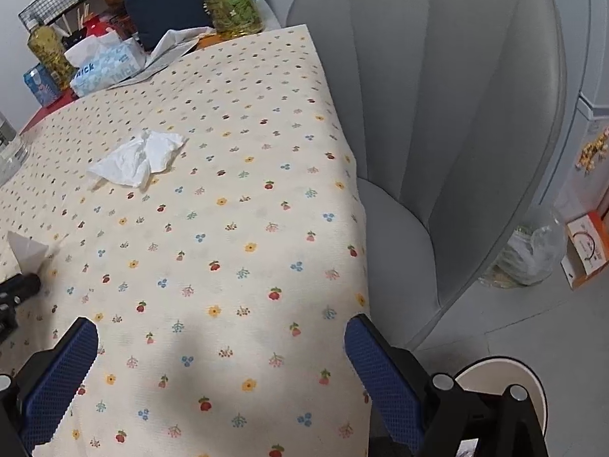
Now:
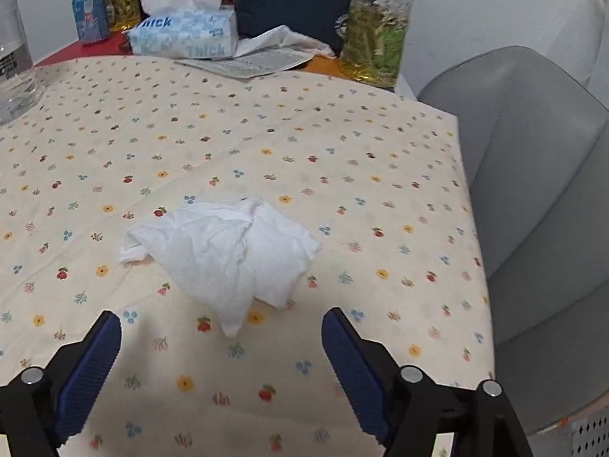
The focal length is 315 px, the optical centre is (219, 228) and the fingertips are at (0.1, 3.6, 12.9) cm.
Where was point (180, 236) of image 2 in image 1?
[109, 162]
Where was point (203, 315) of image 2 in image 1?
[129, 192]
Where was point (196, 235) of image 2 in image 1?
[116, 158]
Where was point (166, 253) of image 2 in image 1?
[103, 170]
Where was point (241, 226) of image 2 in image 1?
[137, 145]
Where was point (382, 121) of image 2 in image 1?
[240, 57]
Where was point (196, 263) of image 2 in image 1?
[119, 170]
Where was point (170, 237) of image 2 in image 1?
[104, 164]
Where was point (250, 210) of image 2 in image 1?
[142, 137]
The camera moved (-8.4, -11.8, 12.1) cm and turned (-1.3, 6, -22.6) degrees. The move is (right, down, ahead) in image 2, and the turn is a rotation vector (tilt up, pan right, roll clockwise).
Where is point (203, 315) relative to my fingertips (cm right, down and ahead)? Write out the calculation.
In image 1: (129, 192)
Lens distortion: small
With the camera's turn undone = (129, 192) rotated by (1.3, -6, 22.6) degrees = (116, 144)
Disparity in y = 144 - 315 = -171 px
Pixels from centre = 144 - 228 = -84 px
Depth = (focal length * move down - pixels from centre * move ahead) / disparity = (315 * (-11.8) - (-84) * 12.1) / (-171) = (-3717 - (-1016.4)) / (-171) = -2700.6 / (-171) = 15.8 cm
Right of the camera: about -0.9 cm
Down from the camera: about 4.5 cm
From the fingertips = (right, down, depth) - fingertips = (-0.9, 4.5, 15.8) - (0.1, 3.6, 12.9) = (-1.0, 0.9, 2.9) cm
If I closed now, would that point be between the fingertips? no
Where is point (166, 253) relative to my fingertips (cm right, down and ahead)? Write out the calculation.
In image 1: (103, 170)
Lens distortion: small
With the camera's turn undone = (103, 170) rotated by (1.3, -6, 22.6) degrees = (99, 111)
Disparity in y = 111 - 253 = -142 px
Pixels from centre = 111 - 228 = -117 px
Depth = (focal length * move down - pixels from centre * move ahead) / disparity = (315 * (-11.8) - (-117) * 12.1) / (-142) = (-3717 - (-1415.7)) / (-142) = -2301.3 / (-142) = 16.2 cm
Right of the camera = (x - centre x) * depth / focal length = (166 - 219) * 16.2 / 315 = -2.7 cm
Down from the camera = (y - centre y) * depth / focal length = (253 - 228) * 16.2 / 315 = 1.3 cm
From the fingertips = (right, down, depth) - fingertips = (-2.7, 1.3, 16.2) - (0.1, 3.6, 12.9) = (-2.8, -2.3, 3.3) cm
If I closed now, would that point be between the fingertips? no
